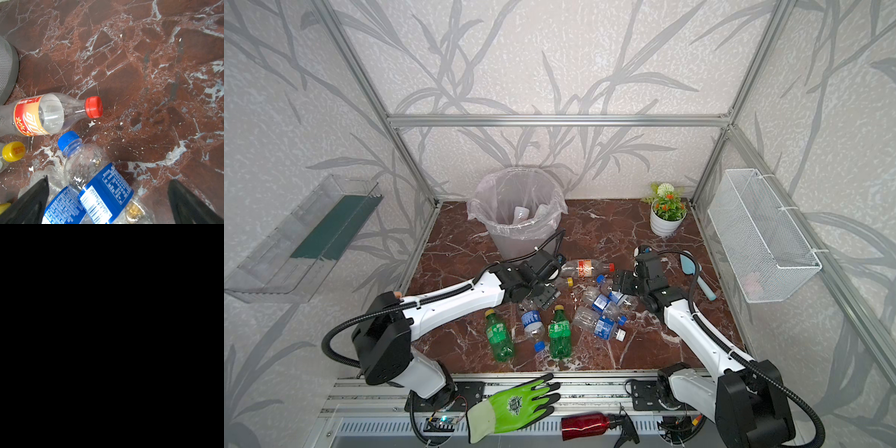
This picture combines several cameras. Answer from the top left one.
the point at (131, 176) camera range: 7.2 inches
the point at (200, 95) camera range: 7.3 inches
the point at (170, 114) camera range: 7.5 inches
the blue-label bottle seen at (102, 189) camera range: 5.3 inches
